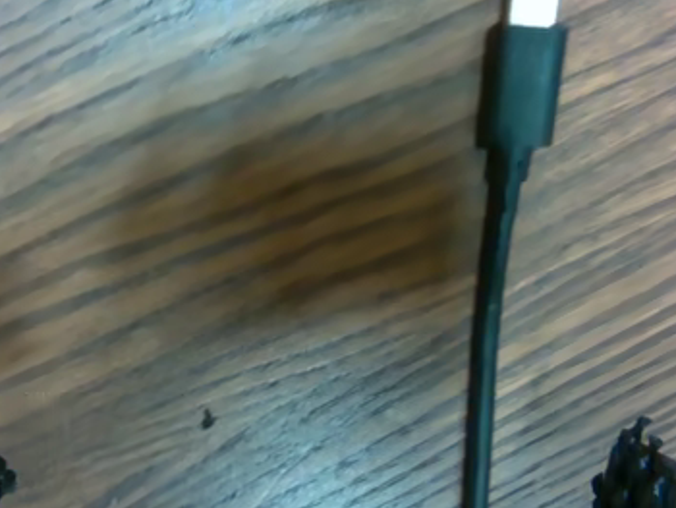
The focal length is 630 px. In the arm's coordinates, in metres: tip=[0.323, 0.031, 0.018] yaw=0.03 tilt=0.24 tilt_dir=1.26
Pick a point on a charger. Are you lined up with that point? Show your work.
Charger: pixel (522, 91)
Where the gripper would land: (289, 392)
Gap right in the image ~ 0.039 m
Gap up in the image ~ 0.057 m
Image right, in the arm's axes = (cos(yaw), sin(yaw)) = (cos(0.03), sin(0.03)) = (1.000, 0.030)
Image up, in the arm's axes = (-sin(yaw), cos(yaw)) = (-0.030, 1.000)
Move = gap right * image right + gap up * image up = 0.039 * (1.000, 0.030) + 0.057 * (-0.030, 1.000) = (0.037, 0.058) m
New position = tip + move = (0.323, 0.031) + (0.037, 0.058) = (0.360, 0.089) m
Distance to move = sqrt(0.037**2 + 0.058**2) = 0.069 m
Lined up (within 0.02 m)? 0.069 >= 0.02, so no
